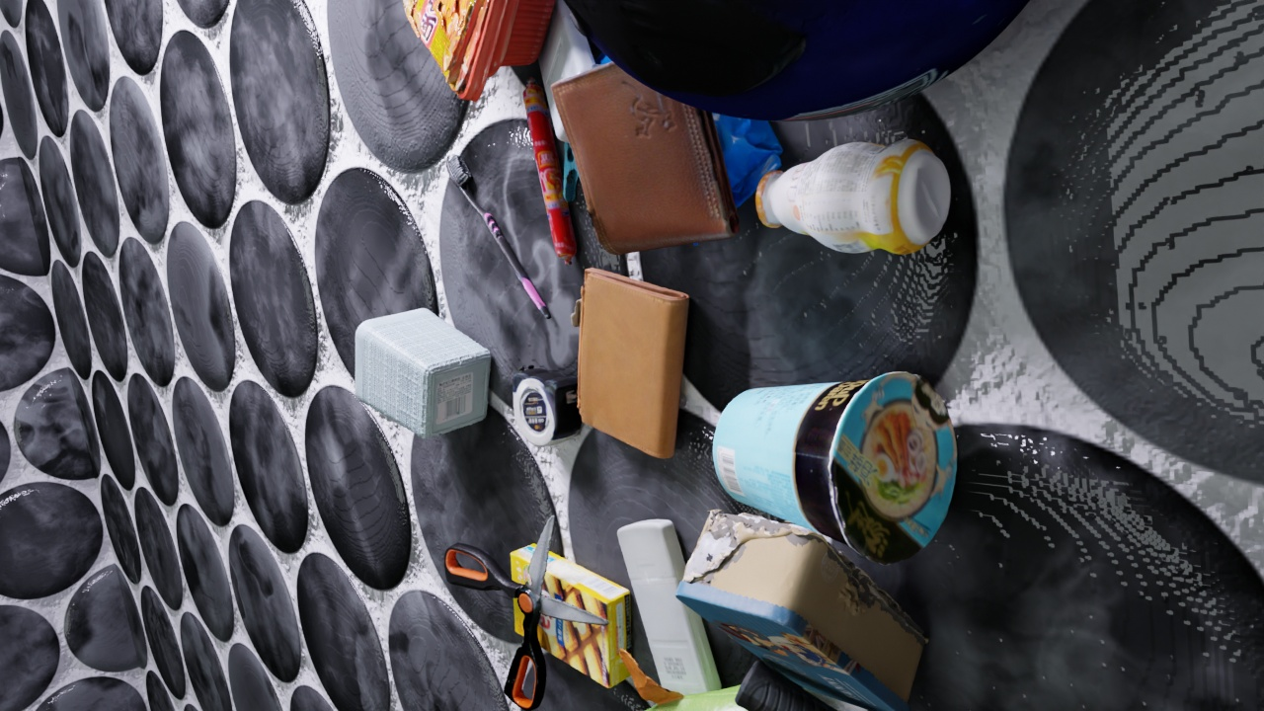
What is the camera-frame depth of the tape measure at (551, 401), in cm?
80.2
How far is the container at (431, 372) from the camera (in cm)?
89.0
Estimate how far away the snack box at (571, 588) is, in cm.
84.4
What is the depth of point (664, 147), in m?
0.58
